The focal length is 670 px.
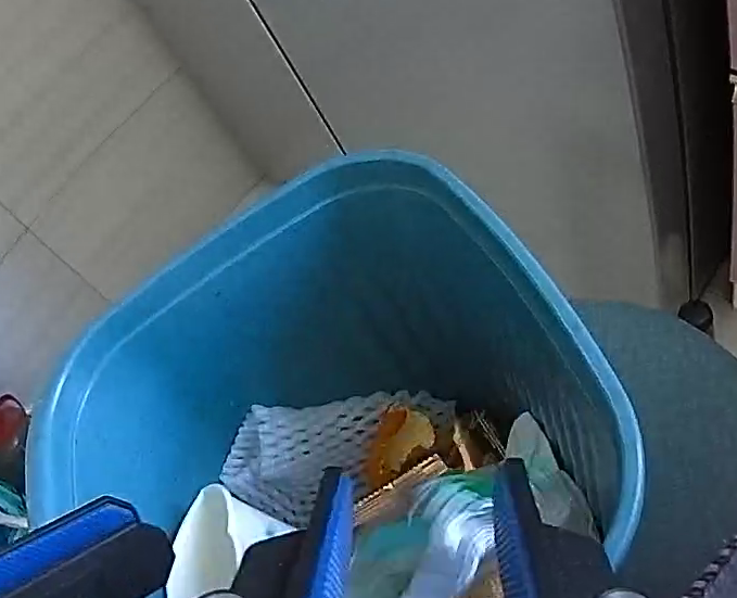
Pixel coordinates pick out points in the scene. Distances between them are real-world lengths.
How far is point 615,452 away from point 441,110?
2.057 ft

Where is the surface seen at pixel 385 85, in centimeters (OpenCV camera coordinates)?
(1.8, -25.5, 76.7)

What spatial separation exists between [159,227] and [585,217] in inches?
36.59

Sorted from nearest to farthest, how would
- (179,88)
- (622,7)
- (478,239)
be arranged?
(478,239), (622,7), (179,88)

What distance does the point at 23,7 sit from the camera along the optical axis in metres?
0.971

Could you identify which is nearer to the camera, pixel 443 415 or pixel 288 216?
pixel 288 216

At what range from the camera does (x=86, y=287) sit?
128.0 cm

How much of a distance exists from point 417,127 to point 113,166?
0.701 meters

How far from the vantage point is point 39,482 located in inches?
9.00

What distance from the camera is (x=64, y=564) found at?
0.420 feet

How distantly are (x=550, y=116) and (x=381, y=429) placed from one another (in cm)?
39.6

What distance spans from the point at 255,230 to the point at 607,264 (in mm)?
575

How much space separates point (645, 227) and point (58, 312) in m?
1.112

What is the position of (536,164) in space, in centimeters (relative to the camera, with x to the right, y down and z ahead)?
(17.7, -14.4, 68.5)

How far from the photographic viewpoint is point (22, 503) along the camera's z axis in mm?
1095

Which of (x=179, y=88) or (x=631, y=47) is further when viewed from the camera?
(x=179, y=88)

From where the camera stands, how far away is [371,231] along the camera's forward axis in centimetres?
26.8

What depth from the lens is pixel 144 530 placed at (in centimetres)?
14.2

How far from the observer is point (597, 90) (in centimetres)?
52.4

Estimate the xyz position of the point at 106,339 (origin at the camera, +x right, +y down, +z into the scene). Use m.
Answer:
(-0.111, 0.016, 0.267)

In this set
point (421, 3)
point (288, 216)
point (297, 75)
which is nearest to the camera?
point (288, 216)

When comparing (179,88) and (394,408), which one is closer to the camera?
(394,408)

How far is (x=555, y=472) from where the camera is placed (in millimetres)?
282
